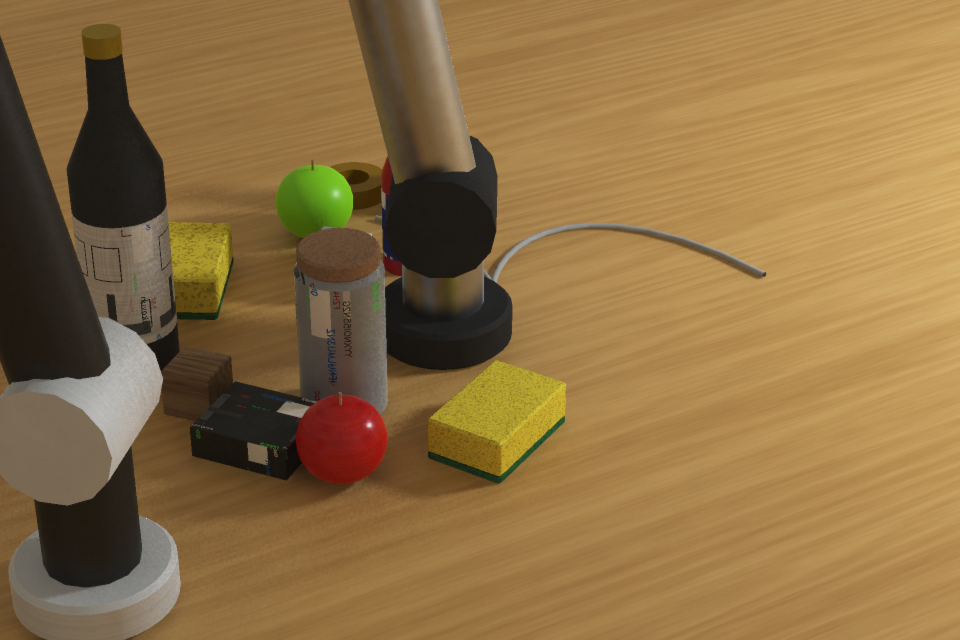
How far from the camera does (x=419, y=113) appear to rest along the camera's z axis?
5.124 feet

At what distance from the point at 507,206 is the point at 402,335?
11.97 inches

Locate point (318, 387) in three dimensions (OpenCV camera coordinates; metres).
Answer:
(-0.128, 0.054, 1.564)

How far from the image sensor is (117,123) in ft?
5.04

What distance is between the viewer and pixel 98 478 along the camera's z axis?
1284 millimetres

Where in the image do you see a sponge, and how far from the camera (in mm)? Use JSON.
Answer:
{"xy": [496, 421], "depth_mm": 1527}

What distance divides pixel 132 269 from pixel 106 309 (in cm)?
4.4

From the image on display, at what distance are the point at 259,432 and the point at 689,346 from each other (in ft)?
1.29

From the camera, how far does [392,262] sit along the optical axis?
1.79 m

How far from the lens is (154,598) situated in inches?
53.59

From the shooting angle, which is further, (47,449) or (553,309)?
(553,309)

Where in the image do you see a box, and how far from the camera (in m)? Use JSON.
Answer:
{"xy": [251, 430], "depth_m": 1.532}

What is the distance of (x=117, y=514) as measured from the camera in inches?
52.72

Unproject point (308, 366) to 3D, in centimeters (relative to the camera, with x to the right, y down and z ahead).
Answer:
(-13.6, 3.7, 156.1)

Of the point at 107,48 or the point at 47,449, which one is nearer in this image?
the point at 47,449

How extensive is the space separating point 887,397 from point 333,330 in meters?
0.46

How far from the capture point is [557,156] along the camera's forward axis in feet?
6.59

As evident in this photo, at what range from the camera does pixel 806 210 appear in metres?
1.91

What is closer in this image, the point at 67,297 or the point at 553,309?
the point at 67,297
